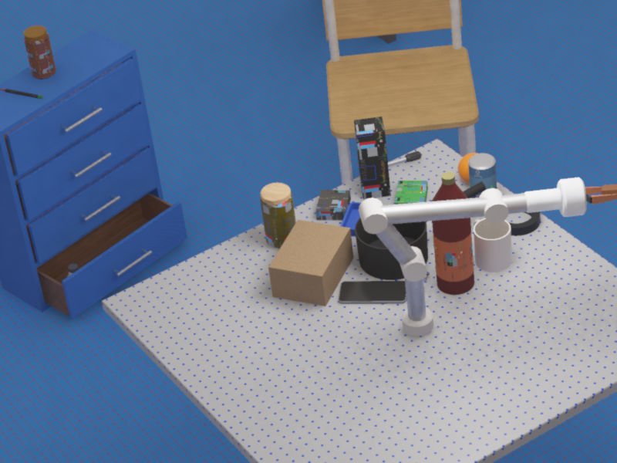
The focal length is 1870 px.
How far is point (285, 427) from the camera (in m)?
4.032
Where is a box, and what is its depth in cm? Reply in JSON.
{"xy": [411, 191], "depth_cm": 460.9}
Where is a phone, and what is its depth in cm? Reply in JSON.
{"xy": [372, 292], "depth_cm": 434.6}
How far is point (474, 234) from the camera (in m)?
4.344
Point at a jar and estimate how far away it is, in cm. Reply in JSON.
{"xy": [277, 213], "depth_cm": 445.6}
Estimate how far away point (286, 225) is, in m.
4.484
